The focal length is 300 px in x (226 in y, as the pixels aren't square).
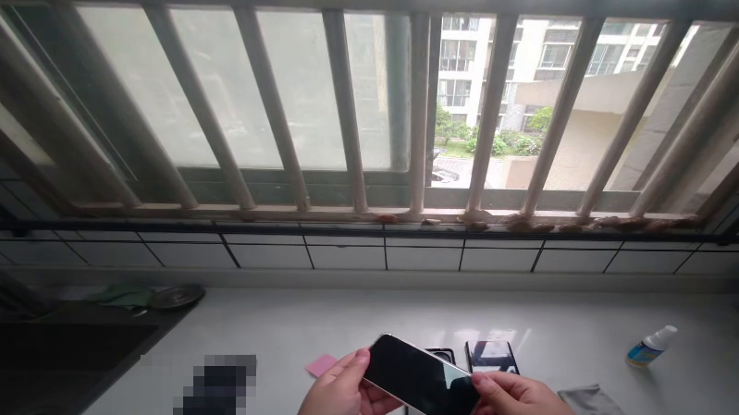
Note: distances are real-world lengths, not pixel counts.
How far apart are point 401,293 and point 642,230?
487 mm

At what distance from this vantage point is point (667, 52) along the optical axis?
37.3 cm

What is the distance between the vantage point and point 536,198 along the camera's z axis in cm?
48.6

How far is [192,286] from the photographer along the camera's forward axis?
2.190 ft

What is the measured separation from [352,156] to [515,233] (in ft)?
1.088

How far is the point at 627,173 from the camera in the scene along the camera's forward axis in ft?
2.207

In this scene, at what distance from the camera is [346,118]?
479 mm

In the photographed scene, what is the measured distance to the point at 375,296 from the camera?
1.921ft

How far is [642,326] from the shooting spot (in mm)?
427

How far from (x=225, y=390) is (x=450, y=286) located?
430 millimetres

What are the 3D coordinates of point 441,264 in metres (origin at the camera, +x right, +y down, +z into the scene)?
(0.264, 0.276, 1.032)

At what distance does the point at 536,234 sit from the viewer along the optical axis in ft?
1.656

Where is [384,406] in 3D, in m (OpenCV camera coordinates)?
(0.013, 0.298, 0.283)

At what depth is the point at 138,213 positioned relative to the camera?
61.7 centimetres

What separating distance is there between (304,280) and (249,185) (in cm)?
25.5

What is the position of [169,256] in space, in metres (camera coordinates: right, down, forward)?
(-0.516, 0.182, 0.869)
